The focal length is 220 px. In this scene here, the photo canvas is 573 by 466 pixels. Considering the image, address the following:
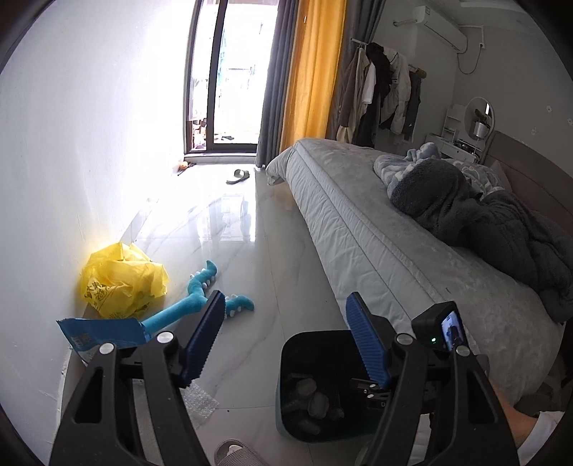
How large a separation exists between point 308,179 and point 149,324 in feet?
2.648

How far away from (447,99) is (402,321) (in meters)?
2.944

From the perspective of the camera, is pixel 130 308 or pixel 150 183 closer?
pixel 130 308

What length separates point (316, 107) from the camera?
168.8 centimetres

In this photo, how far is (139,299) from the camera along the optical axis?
60.8 cm

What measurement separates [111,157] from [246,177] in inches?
44.33

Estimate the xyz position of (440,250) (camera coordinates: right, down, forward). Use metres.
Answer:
(0.337, 0.028, 0.390)

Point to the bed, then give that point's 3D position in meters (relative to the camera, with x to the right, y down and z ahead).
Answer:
(376, 236), at (0.203, -0.002, 0.459)

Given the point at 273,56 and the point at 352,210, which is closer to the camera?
the point at 352,210

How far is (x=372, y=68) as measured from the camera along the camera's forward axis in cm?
129.3

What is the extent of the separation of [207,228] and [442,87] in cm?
296.0

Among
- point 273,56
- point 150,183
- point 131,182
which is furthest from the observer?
point 273,56

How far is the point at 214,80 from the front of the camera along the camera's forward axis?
5.332 ft

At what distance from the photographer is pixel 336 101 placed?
5.362 feet

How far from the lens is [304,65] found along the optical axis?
1410 millimetres

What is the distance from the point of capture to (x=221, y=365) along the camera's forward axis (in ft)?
1.841

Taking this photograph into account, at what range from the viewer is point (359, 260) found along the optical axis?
490 mm

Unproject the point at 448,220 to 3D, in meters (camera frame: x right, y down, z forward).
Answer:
(0.368, -0.038, 0.395)

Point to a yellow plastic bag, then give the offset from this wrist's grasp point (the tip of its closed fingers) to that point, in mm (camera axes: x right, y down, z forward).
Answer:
(121, 282), offset (-540, 114, 440)

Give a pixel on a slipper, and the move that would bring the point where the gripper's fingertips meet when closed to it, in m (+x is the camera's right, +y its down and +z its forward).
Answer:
[239, 176], offset (-0.366, -0.523, 1.556)
